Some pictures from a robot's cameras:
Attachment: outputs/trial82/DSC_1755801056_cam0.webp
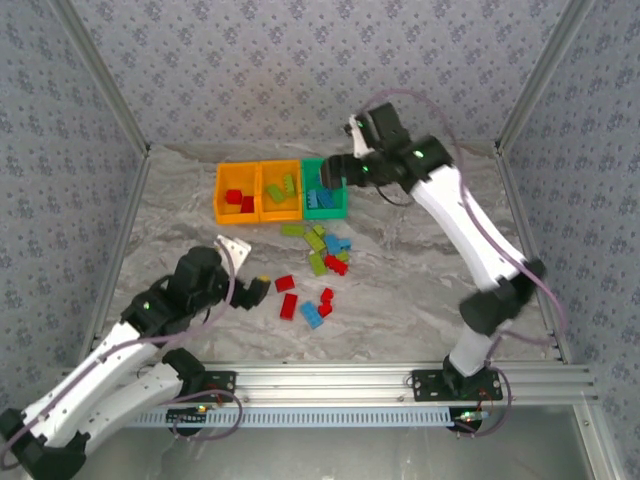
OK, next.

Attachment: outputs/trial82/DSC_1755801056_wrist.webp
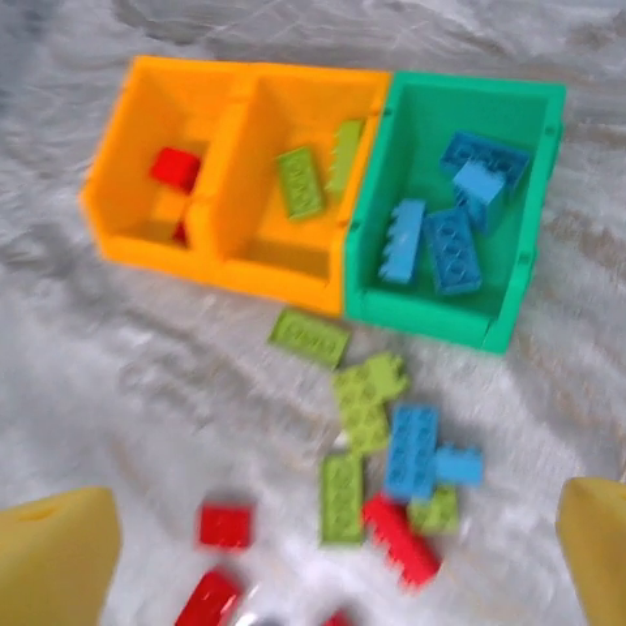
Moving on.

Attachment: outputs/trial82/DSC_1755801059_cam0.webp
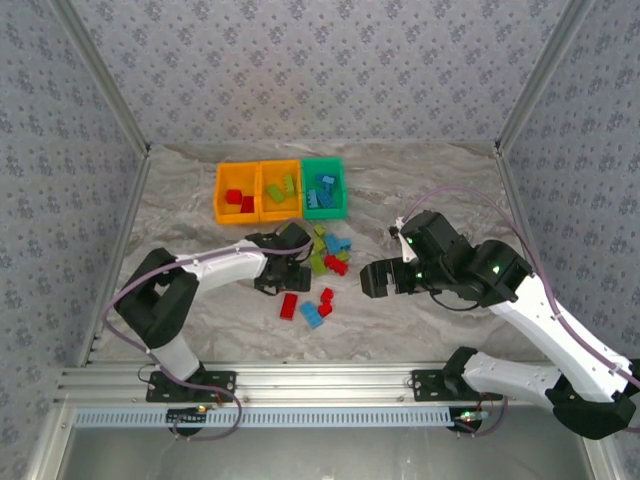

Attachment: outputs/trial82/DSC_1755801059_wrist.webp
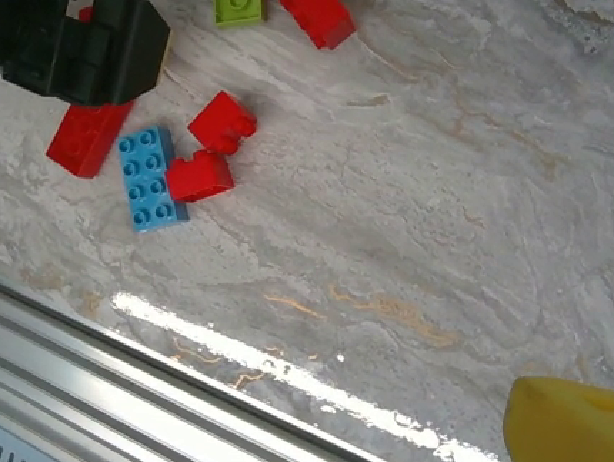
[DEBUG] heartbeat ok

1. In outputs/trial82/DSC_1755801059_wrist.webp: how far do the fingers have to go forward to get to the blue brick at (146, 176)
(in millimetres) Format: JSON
{"estimate_mm": 262}
